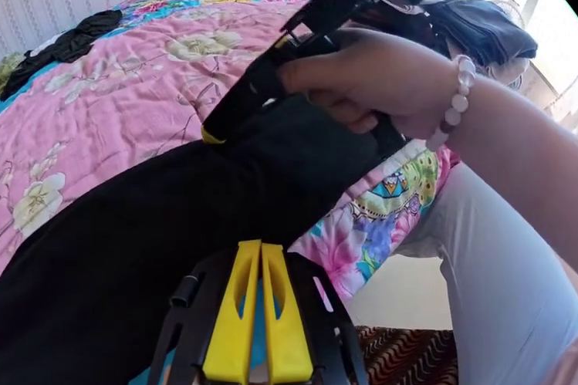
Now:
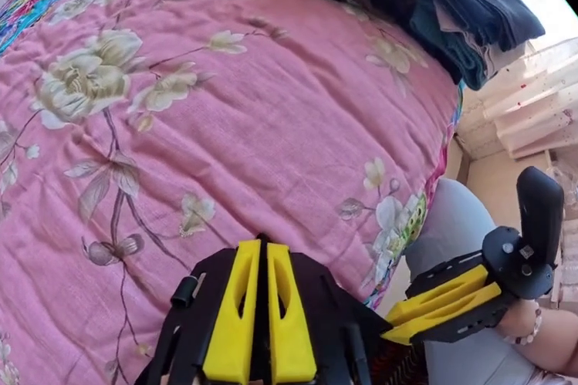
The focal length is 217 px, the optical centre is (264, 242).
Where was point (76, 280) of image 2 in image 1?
[157, 113]
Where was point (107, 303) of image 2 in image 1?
[172, 125]
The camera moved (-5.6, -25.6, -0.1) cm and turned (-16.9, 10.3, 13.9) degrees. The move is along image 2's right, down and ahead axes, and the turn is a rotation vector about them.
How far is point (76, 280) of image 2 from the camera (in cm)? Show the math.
Same point in image 1: (157, 113)
Lens distortion: too large to triangulate
Depth by eye: about 18.0 cm
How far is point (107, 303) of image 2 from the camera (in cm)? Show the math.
Same point in image 1: (172, 125)
Lens distortion: too large to triangulate
Depth by eye: about 18.6 cm
